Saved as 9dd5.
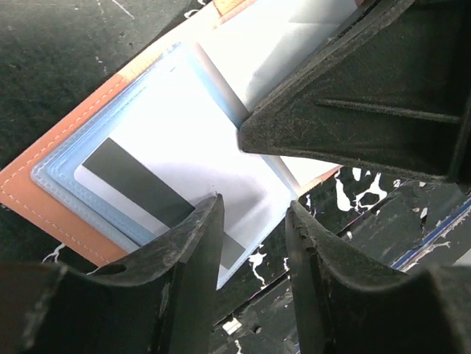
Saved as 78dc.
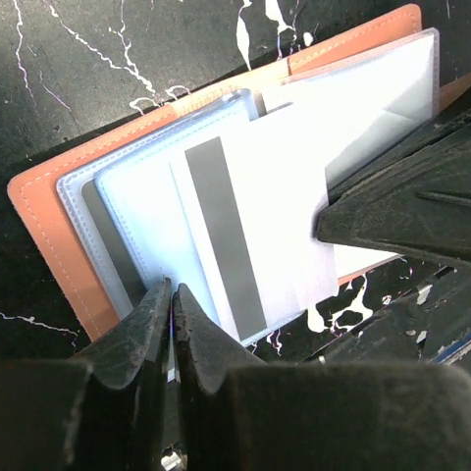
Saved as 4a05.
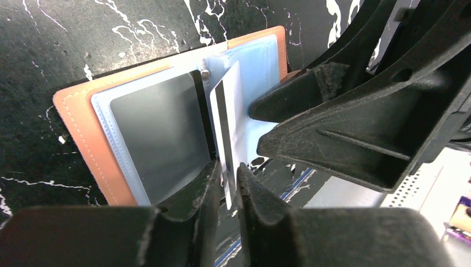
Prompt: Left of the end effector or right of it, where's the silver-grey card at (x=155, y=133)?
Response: Left

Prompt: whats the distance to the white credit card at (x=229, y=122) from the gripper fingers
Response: 1.0 inches

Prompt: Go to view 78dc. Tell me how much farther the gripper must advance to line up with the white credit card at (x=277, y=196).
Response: 1.1 inches

